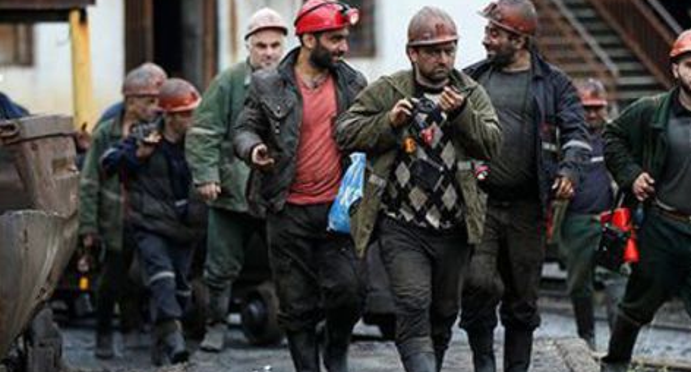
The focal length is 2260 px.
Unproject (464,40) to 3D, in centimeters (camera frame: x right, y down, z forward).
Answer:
(179, -218, 3389)

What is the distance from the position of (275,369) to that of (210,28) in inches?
786

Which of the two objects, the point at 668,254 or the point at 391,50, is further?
the point at 391,50

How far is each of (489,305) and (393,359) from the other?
2.37m

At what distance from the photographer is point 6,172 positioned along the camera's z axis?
11612 mm

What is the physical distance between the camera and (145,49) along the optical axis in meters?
33.3

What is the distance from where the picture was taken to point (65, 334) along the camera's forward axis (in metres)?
18.8

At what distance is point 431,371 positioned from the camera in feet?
36.0

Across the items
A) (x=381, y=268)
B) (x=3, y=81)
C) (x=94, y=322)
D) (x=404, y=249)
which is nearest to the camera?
(x=404, y=249)

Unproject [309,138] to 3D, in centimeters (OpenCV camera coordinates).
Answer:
(-19, -25, 1172)

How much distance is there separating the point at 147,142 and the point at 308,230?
402 cm

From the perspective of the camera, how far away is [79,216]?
15705mm

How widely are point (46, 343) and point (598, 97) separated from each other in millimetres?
5094

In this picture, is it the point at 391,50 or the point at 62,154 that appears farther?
the point at 391,50

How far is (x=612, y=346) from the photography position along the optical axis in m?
12.6

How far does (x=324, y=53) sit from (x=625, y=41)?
2395cm

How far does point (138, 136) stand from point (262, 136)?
3954 mm

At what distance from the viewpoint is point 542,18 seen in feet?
116

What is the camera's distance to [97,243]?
1632 cm

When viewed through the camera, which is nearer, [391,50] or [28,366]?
[28,366]

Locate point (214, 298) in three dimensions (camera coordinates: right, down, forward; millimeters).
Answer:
(-893, 764, 15433)

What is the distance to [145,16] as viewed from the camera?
109 feet

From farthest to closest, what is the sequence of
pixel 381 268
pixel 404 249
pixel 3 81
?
pixel 3 81 → pixel 381 268 → pixel 404 249
